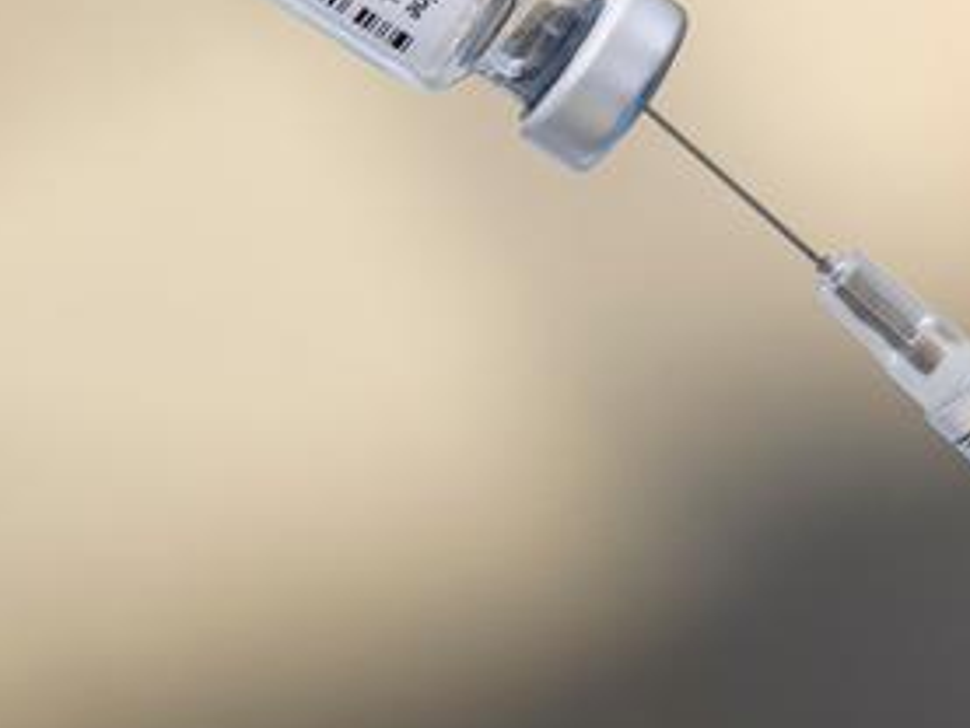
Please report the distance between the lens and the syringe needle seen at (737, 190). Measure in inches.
8.6
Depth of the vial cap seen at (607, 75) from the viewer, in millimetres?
221
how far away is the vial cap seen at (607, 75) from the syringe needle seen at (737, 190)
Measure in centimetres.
1.2
